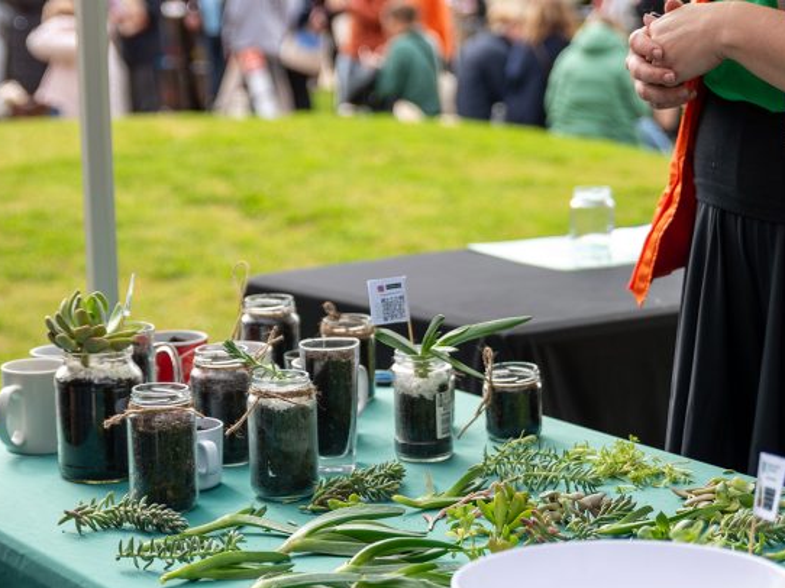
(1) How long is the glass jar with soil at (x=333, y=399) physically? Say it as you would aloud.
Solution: fifteen centimetres
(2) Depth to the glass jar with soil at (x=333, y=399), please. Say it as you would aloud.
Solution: two hundred eighty-seven centimetres
